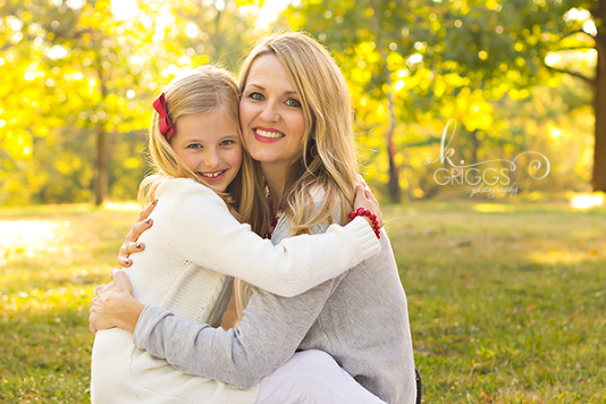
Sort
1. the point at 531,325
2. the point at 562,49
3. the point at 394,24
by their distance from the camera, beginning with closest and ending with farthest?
1. the point at 531,325
2. the point at 394,24
3. the point at 562,49

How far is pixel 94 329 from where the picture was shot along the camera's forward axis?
2547 mm

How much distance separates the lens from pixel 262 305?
237 centimetres

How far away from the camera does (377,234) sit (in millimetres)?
2515

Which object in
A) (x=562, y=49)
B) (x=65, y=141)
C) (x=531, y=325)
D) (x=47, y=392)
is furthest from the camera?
(x=65, y=141)

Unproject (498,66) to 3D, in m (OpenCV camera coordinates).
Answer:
(3.47, -2.40, 13.17)

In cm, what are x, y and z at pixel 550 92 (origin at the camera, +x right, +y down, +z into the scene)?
(850, -375, 2551)

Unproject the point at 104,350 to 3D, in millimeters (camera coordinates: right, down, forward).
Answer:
(-676, 505, 2461)

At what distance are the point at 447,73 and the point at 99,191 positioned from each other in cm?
1228

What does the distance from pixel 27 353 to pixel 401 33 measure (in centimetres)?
1021

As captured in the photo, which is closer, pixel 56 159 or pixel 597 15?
pixel 597 15

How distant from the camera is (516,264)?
733cm

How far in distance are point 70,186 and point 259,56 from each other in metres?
38.0

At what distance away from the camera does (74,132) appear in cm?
3785

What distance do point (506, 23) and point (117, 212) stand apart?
8.92 meters

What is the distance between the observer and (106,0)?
71.0ft

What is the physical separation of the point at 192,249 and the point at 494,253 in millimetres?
6138

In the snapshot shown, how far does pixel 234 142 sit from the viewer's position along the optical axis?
9.03ft

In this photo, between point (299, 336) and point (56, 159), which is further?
point (56, 159)

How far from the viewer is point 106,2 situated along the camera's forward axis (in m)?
21.6

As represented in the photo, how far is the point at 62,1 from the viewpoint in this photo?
21.4m

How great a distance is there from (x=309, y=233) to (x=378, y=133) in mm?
21258

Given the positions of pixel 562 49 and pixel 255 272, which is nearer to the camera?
pixel 255 272
